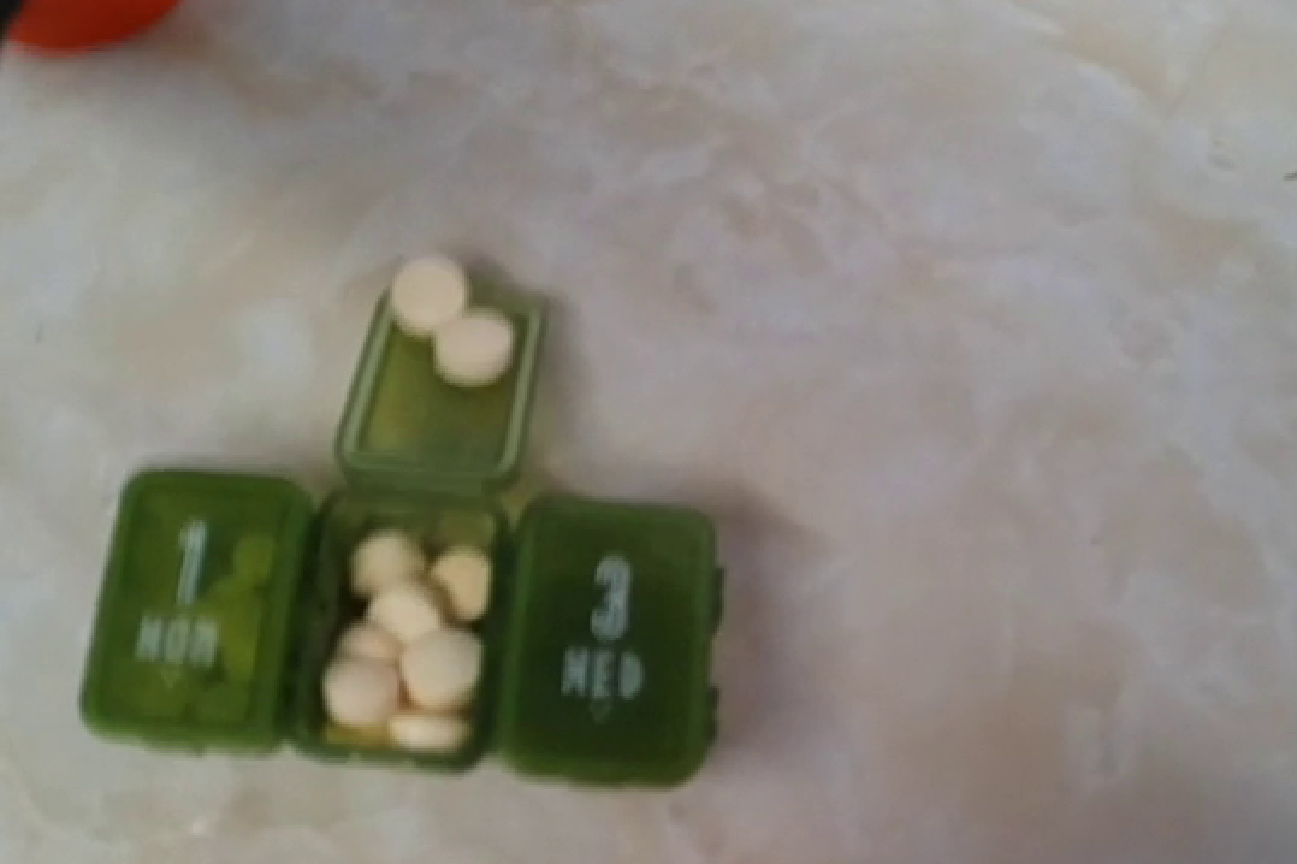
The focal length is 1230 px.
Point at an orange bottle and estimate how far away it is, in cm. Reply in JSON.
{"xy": [61, 8], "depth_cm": 20.8}
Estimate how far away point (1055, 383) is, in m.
0.216
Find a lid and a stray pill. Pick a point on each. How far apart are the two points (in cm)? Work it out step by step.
Lid: at (205, 561), depth ≈ 16.4 cm
Stray pill: at (429, 290), depth ≈ 19.4 cm
Gap in the image plane ≈ 5.0 cm
Depth gap = 19.4 - 16.4 = 3.0 cm
Distance = √(gap in the image plane² + depth gap²) = √(5.0² + 3.0²) = 5.8 cm
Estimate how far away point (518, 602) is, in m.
0.167
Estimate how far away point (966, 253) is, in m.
0.223
